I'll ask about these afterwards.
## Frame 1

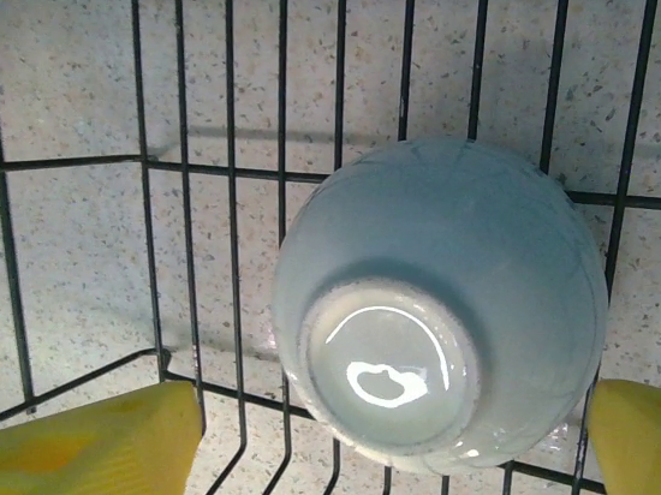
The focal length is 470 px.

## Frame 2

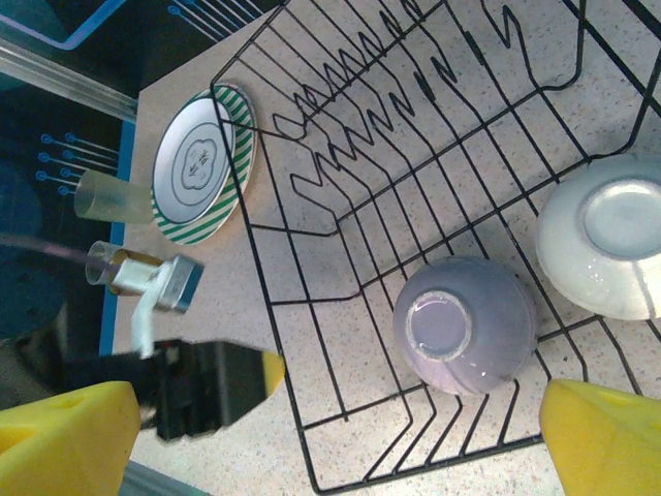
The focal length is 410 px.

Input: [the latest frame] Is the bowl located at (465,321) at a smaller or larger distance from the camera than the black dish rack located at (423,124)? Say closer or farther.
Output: closer
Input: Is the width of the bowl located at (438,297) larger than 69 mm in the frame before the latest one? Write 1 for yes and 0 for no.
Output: 1
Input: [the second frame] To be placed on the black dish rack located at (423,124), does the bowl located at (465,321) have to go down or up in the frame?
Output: up
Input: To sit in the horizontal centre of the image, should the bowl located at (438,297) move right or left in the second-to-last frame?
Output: left
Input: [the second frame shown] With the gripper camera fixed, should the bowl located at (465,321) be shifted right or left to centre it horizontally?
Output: left
